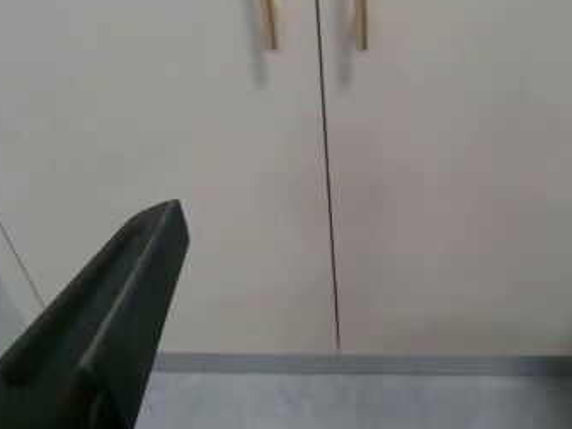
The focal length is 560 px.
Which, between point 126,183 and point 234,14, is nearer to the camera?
point 234,14

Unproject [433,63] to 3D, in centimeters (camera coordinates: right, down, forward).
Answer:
(14.0, -14.3, 52.0)

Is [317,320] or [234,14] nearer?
[234,14]

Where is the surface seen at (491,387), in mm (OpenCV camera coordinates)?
(322, 273, 829)

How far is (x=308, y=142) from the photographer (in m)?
0.589

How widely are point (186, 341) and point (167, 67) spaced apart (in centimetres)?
39.9

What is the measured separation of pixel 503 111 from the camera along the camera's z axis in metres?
0.538

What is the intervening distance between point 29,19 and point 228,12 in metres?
0.190

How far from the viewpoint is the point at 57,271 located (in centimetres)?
74.6

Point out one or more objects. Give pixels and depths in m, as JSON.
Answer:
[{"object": "cabinet doors", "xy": [494, 114], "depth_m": 0.541}]

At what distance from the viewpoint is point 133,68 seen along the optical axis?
1.866 ft

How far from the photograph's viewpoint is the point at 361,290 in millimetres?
703

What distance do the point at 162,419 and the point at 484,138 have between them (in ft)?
2.071

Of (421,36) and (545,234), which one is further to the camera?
(545,234)

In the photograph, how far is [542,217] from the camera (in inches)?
23.74

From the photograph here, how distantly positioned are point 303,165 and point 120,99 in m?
0.198

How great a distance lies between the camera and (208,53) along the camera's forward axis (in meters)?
0.548

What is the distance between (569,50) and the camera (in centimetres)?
49.3
